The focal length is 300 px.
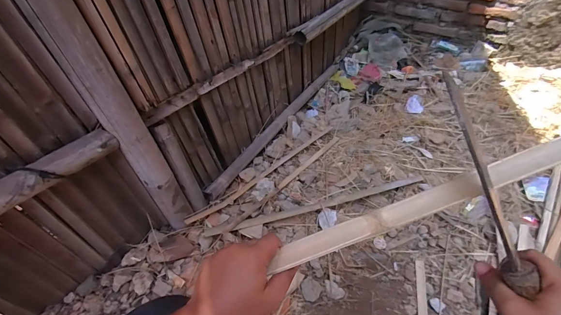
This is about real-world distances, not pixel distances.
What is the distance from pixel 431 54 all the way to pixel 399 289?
1206 mm

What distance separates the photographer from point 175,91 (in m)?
0.778

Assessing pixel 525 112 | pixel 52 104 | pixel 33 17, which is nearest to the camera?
pixel 33 17

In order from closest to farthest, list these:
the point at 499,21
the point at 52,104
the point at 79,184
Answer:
1. the point at 52,104
2. the point at 79,184
3. the point at 499,21

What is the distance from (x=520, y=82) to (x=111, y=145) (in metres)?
1.618

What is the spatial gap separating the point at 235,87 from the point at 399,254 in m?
0.711

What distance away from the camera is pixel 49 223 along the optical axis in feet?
2.188

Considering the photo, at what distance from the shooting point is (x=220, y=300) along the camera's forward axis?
32.7 cm

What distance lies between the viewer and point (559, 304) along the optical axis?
0.277 meters

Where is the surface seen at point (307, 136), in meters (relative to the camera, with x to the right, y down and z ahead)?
(0.105, -0.082, 1.170)

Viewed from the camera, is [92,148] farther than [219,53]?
No

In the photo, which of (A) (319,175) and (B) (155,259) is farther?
(A) (319,175)

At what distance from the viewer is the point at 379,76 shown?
4.639ft

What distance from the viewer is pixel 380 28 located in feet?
5.296

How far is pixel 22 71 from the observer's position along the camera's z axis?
538 millimetres

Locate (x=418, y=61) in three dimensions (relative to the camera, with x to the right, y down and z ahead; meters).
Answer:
(0.686, -0.477, 1.485)

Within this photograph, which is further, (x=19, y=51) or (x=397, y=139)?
(x=397, y=139)

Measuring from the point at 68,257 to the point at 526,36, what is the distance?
6.290 feet

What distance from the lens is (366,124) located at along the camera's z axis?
1192mm

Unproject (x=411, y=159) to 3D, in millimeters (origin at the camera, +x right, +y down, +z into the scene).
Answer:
(464, 8, 1061)

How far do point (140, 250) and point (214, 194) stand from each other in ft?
0.840

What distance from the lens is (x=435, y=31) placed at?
61.04 inches

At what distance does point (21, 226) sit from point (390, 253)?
35.54 inches
